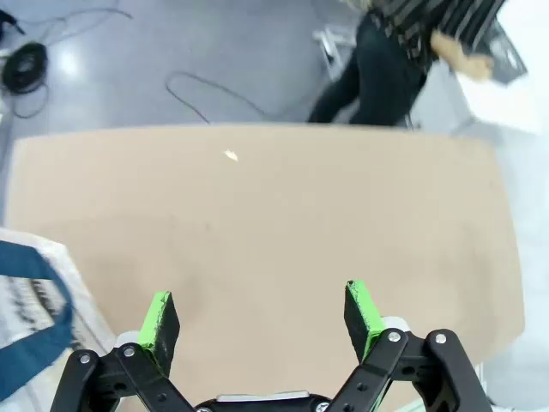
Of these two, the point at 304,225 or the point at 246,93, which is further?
the point at 246,93

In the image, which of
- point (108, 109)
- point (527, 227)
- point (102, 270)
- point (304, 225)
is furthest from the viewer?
point (108, 109)

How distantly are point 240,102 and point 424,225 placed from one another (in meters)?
1.355

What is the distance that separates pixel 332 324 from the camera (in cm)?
51.1

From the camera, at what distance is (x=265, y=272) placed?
1.668 ft

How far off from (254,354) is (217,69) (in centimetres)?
169.0

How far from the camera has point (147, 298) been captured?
1.477 feet

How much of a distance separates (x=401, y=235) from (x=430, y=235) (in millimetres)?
80

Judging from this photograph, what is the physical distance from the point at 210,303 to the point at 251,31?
1.985 meters

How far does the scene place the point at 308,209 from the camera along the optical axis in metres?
0.556

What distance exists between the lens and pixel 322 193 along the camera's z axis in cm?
57.0

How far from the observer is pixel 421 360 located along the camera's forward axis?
92mm

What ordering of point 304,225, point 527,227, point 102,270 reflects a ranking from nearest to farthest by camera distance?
point 102,270
point 304,225
point 527,227

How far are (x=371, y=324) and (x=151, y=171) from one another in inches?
19.22

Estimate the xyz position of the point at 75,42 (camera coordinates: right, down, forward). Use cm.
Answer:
(-137.4, -120.2, 149.3)

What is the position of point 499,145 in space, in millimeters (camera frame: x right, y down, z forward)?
(1064, -374, 1212)

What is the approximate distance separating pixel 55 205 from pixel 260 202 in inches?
14.58

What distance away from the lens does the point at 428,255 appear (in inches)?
23.42

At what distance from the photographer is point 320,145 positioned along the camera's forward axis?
1.959 feet

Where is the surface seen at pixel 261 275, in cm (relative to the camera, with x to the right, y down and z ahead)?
(-3.2, 8.7, 50.6)

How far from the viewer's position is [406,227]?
0.598 metres

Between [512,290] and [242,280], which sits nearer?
[242,280]

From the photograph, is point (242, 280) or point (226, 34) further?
point (226, 34)
